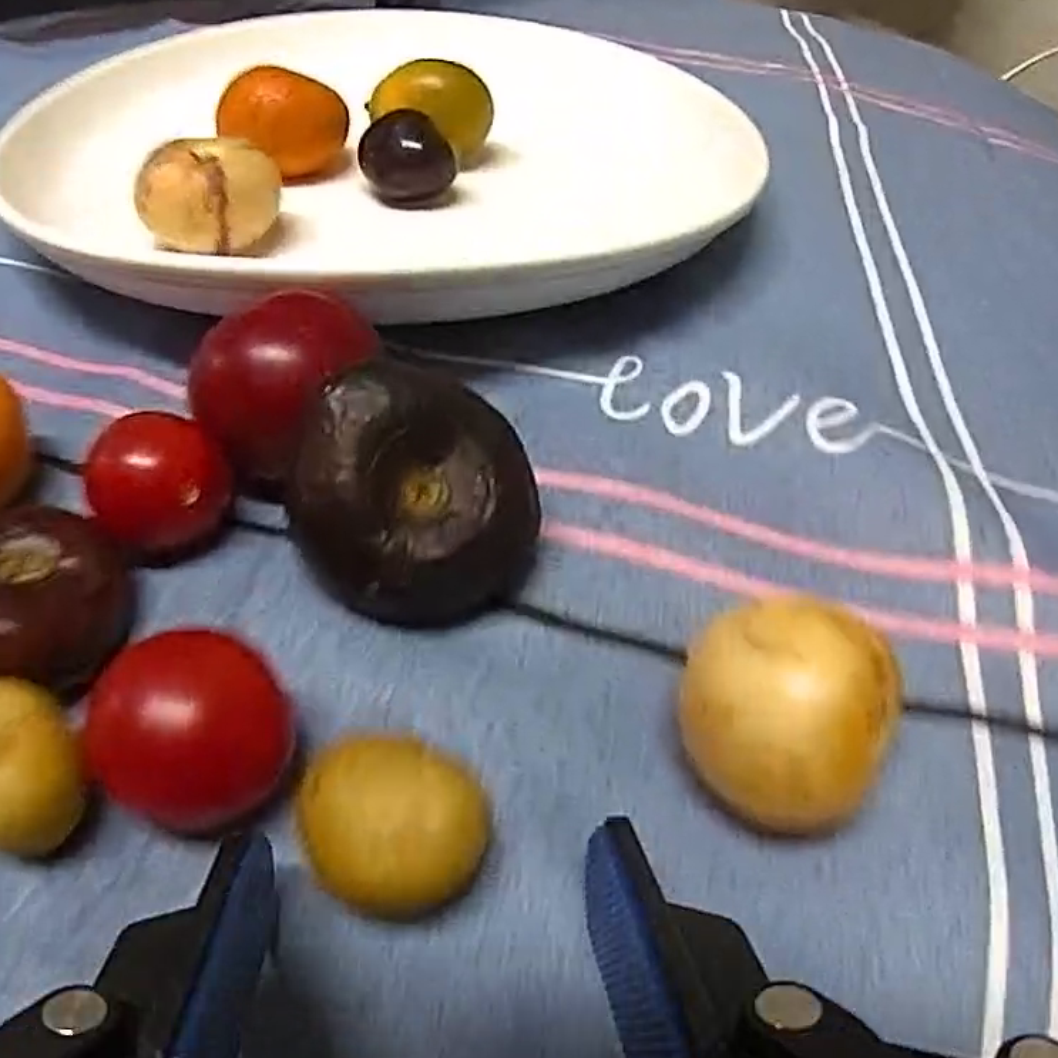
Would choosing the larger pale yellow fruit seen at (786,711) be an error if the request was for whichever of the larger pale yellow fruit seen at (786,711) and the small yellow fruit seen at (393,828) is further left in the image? Yes
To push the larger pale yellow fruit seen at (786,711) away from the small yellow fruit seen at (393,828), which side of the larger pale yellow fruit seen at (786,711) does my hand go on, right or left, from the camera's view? Left
